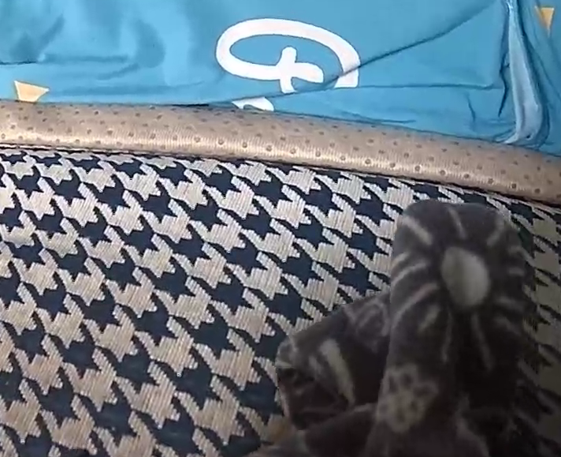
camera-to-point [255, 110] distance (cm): 32.6
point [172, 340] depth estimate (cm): 22.2
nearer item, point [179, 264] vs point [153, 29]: point [179, 264]
